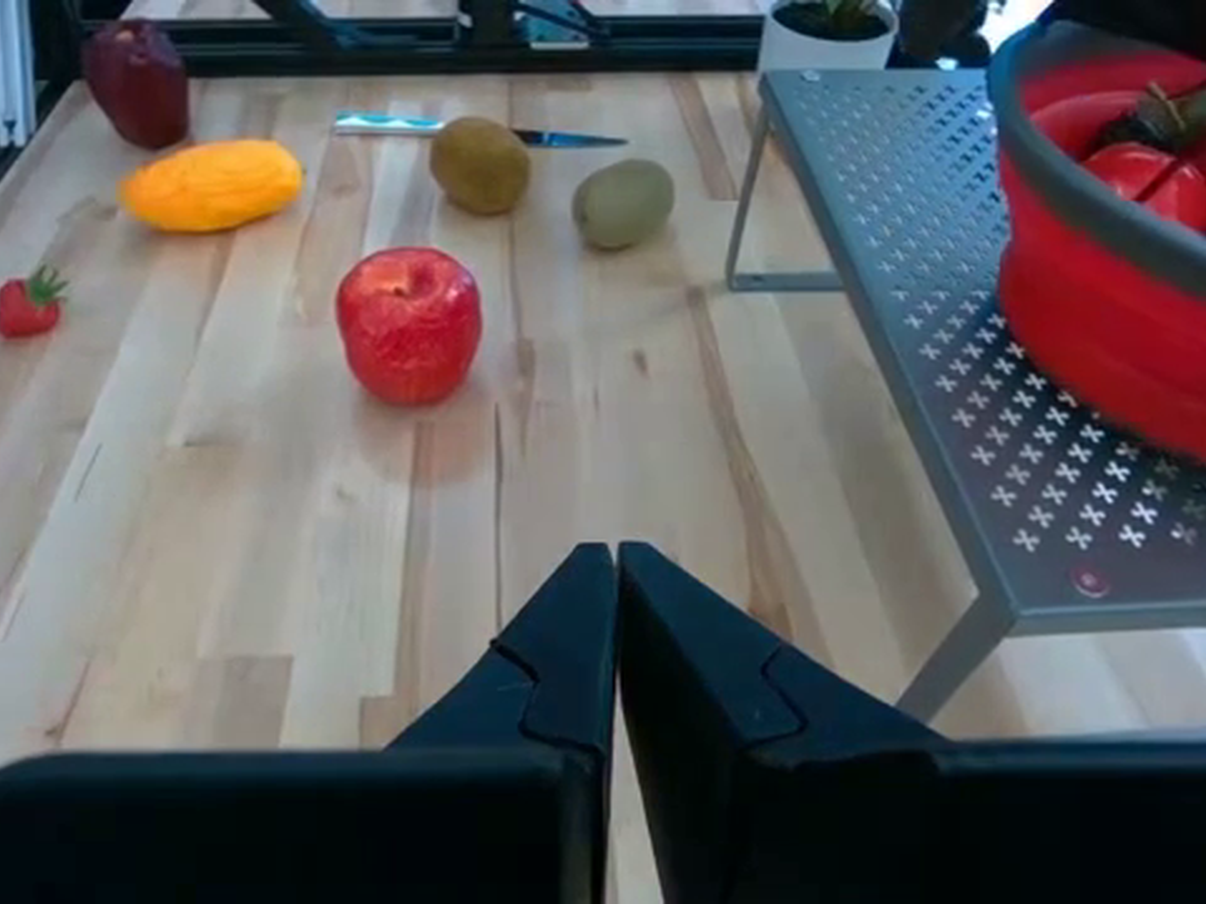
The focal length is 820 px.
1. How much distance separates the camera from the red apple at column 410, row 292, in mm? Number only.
408
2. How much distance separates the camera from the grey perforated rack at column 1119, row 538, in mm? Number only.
232
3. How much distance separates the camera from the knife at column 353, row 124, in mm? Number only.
644
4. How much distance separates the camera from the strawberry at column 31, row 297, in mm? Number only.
478
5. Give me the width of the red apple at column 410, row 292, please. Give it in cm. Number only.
7.0
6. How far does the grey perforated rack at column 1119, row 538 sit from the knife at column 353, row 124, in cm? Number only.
59.2
